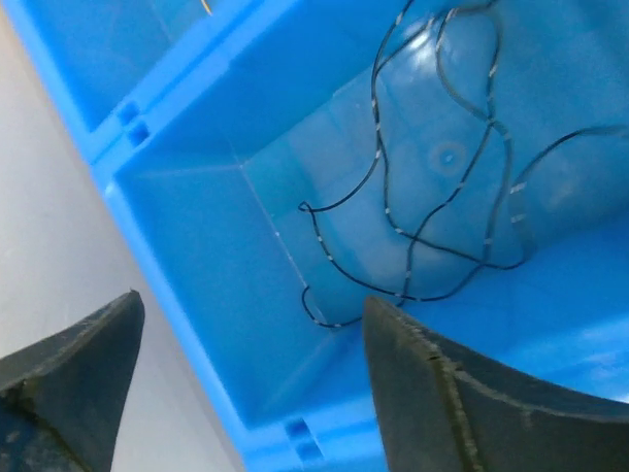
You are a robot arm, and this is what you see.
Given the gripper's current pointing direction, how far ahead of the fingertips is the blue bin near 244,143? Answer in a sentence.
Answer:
Along where the gripper points, the separation between its tips and the blue bin near 244,143 is 132 mm.
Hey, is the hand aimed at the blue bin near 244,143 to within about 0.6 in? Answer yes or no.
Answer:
No
